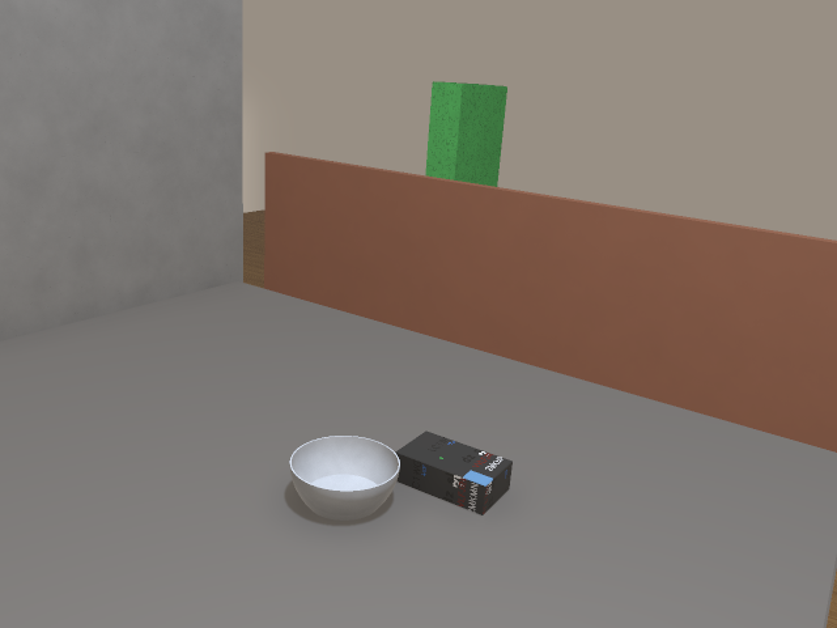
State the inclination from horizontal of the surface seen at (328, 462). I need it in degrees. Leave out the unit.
65
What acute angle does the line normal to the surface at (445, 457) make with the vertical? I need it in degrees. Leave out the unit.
0
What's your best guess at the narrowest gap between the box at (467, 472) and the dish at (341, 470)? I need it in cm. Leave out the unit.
1
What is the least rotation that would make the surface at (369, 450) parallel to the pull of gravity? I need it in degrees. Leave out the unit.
12
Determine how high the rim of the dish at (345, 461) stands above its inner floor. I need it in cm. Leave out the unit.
3
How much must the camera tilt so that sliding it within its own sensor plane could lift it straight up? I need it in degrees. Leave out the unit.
18
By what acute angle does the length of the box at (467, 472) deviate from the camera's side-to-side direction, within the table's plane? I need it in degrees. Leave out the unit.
32
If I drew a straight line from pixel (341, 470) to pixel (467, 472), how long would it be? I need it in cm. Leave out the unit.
12
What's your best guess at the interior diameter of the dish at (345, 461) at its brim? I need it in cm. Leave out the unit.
9
